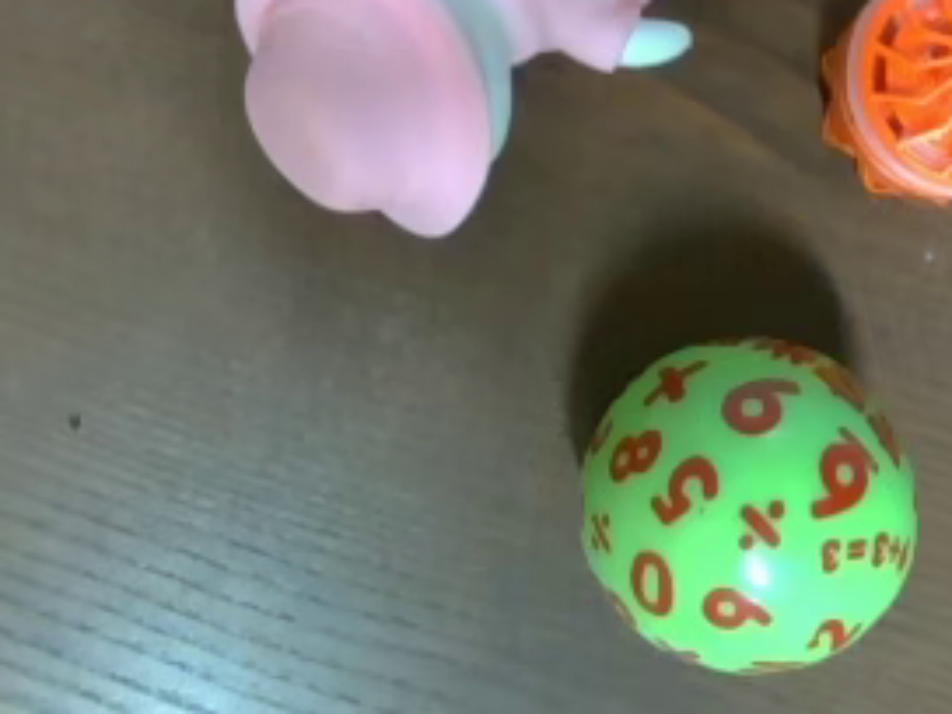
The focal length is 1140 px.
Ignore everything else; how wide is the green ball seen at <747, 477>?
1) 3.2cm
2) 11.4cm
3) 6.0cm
3
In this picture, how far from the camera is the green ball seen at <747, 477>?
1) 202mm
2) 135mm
1
